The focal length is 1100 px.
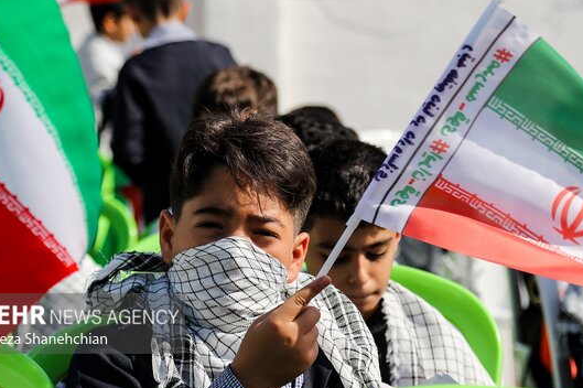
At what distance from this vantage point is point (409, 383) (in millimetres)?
2473

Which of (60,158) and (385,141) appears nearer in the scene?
(60,158)

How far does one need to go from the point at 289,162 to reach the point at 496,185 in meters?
0.40

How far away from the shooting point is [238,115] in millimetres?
2338

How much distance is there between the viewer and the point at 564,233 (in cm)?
210

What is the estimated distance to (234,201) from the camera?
2.05m

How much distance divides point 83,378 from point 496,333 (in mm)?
1086

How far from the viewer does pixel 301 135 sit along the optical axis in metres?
3.10

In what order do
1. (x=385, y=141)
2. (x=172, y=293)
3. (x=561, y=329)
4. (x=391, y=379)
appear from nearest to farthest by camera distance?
(x=172, y=293) → (x=391, y=379) → (x=561, y=329) → (x=385, y=141)

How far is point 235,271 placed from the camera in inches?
77.3

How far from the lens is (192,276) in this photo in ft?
6.52

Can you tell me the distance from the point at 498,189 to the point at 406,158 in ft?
0.61

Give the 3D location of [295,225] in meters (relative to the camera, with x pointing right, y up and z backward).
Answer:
(0.01, -0.06, -2.16)

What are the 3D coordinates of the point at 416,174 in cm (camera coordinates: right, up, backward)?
(24, 4, -210)

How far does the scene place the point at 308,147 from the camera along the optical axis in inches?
116

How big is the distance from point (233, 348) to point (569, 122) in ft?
2.48

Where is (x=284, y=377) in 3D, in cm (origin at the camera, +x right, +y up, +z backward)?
(-1, -30, -182)

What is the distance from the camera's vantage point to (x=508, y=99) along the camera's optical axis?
2.07 m

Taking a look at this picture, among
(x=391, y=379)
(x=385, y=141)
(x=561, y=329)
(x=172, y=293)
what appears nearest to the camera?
(x=172, y=293)

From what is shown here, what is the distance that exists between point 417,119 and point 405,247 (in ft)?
5.85

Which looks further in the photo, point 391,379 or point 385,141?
point 385,141

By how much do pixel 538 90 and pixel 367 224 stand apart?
0.59 meters
